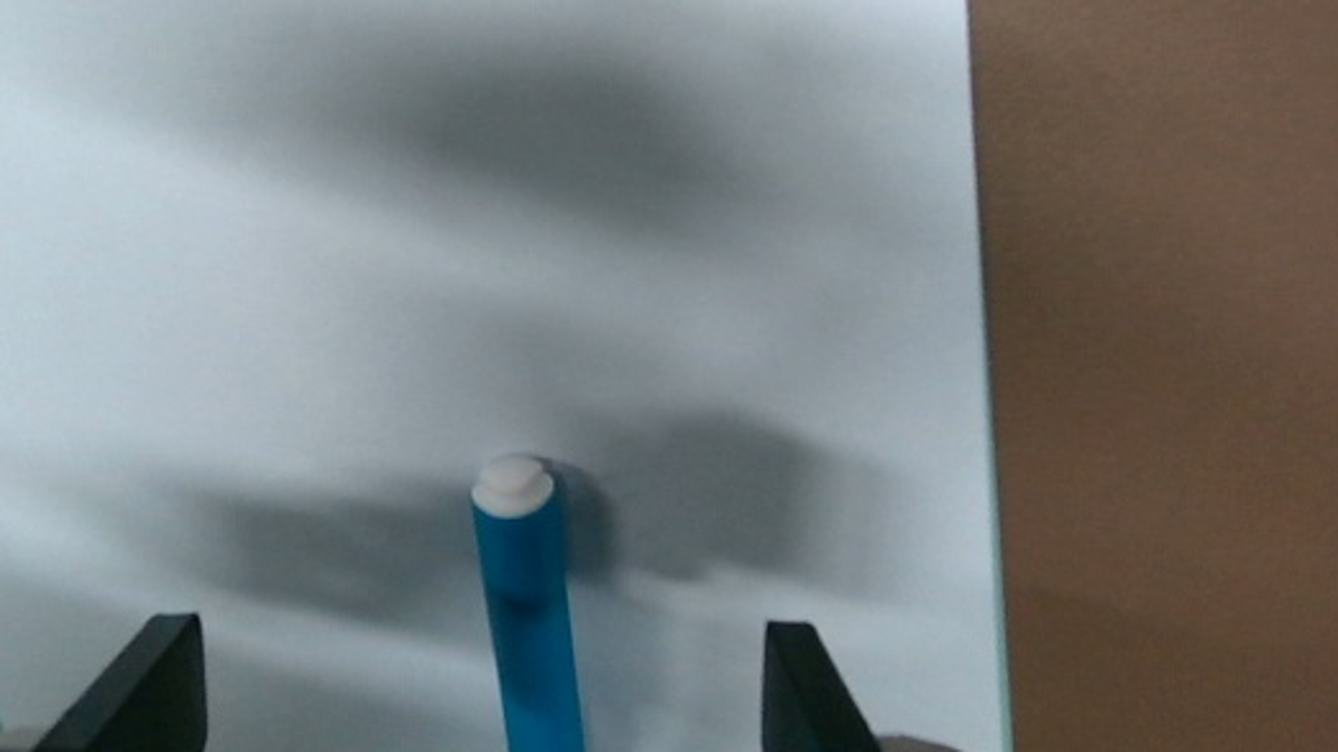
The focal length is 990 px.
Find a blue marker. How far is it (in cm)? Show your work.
Location: (515, 502)
Endpoints: (501, 684), (574, 673)
Size in pixels = sqrt((574 - 501)^2 + (684 - 673)^2) = 74 px
Physical size ≈ 1.4 cm
Depth = focal length * physical size / size in pixels = 990 * 1.4 / 74 = 18.7 cm
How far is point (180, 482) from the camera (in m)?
0.19
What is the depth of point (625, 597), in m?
0.20
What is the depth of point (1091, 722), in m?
0.20
